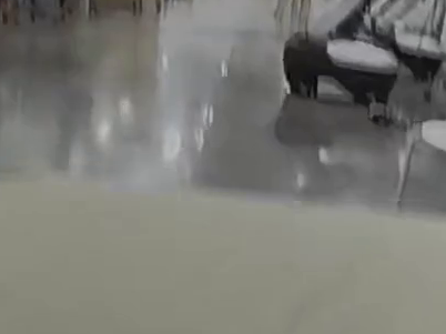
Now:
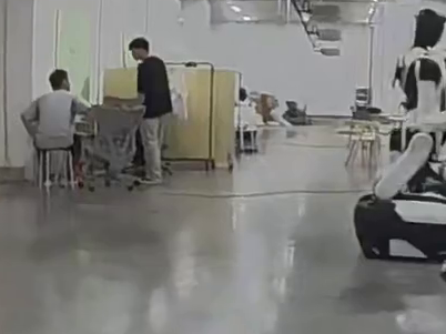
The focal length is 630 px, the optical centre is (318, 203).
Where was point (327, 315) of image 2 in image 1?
[251, 144]
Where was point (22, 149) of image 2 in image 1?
out of view
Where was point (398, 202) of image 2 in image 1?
[330, 42]
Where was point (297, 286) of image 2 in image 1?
[222, 117]
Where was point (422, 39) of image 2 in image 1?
out of view
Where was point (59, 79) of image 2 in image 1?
out of view
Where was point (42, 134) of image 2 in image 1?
out of view
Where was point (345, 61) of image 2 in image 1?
out of view
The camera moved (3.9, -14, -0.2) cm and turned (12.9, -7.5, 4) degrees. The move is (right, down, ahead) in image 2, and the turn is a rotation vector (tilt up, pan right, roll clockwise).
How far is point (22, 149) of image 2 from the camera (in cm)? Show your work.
Same point in image 1: out of view, so can't triangulate
Depth by eye ~ 670.5 cm
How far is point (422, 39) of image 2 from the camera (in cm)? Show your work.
Same point in image 1: out of view, so can't triangulate
Depth by eye ~ 391.7 cm
